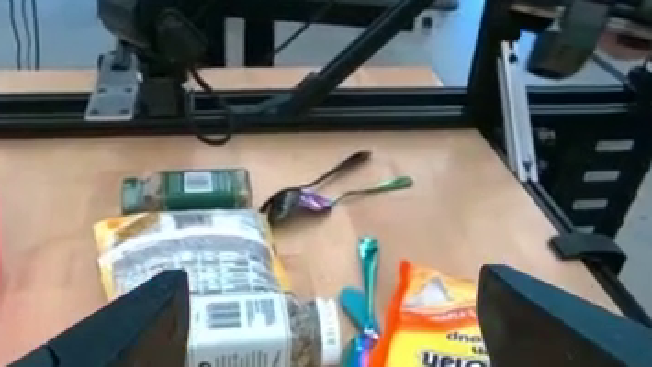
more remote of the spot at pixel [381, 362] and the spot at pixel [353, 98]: The spot at pixel [353, 98].
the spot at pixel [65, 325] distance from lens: 40.7 centimetres.
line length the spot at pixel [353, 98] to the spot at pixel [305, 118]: 7.7 centimetres.
